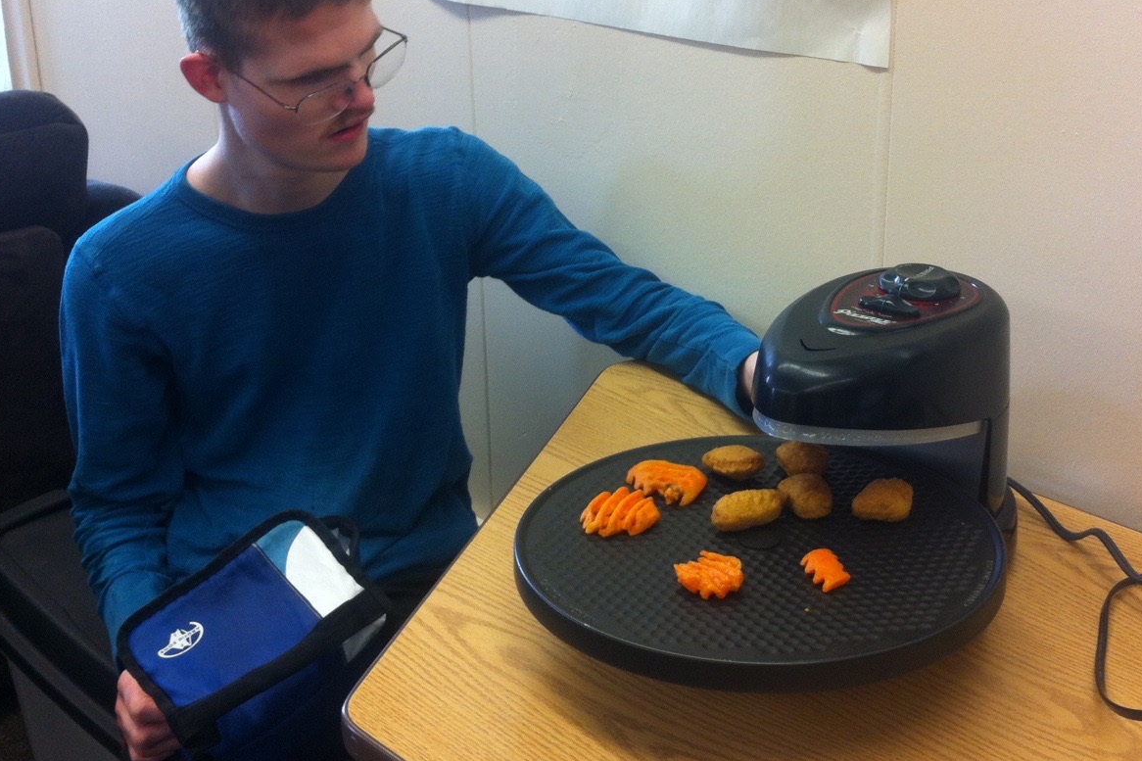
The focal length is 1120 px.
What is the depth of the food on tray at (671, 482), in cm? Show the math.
Endpoints: (627, 474), (703, 489)
Physical span: about 5.5 cm
Apparent span = sqrt((703 - 627)^2 + (489 - 474)^2) = 77 px
Distance from the camera = focal length * physical span / apparent span = 1120 * 5.5 / 77 = 80.0 cm
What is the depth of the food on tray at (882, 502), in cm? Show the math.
Endpoints: (852, 500), (913, 500)
Physical span: about 4.1 cm
Apparent span = 913 - 852 = 61 px
Distance from the camera = focal length * physical span / apparent span = 1120 * 4.1 / 61 = 75.3 cm
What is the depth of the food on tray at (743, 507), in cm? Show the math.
Endpoints: (710, 518), (785, 500)
Physical span: about 5.1 cm
Apparent span = sqrt((785 - 710)^2 + (518 - 500)^2) = 77 px
Distance from the camera = focal length * physical span / apparent span = 1120 * 5.1 / 77 = 74.2 cm
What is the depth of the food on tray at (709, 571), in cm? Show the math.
Endpoints: (676, 575), (744, 575)
Physical span: about 4.2 cm
Apparent span = 744 - 676 = 68 px
Distance from the camera = focal length * physical span / apparent span = 1120 * 4.2 / 68 = 69.2 cm
